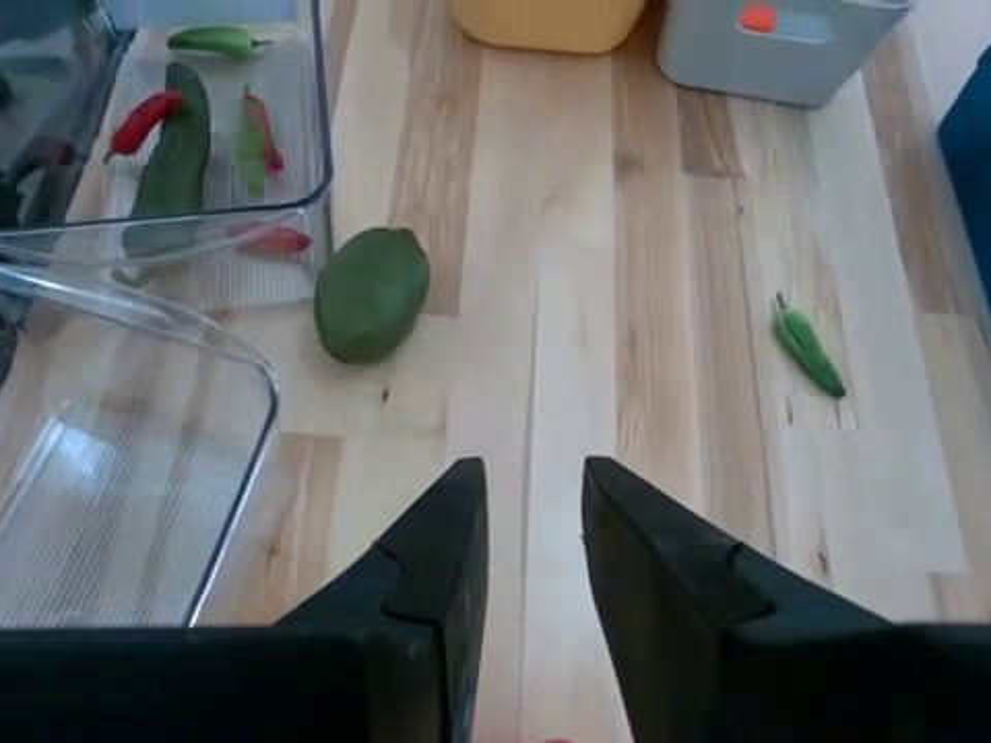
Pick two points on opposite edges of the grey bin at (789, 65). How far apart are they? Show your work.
True size: about 12.3 cm
Edge pixels: (659, 53), (868, 53)
Size in the image = 868 - 659 = 209 px
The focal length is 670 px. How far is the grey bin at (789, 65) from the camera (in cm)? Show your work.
Depth = focal length * true size / size in the image = 670 * 12.3 / 209 = 39.4 cm
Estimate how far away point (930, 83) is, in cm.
46.1
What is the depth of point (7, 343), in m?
0.346
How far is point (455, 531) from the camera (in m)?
0.078
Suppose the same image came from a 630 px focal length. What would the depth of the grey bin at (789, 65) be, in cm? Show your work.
Depth = focal length * true size / size in the image = 630 * 12.3 / 209 = 37.1 cm
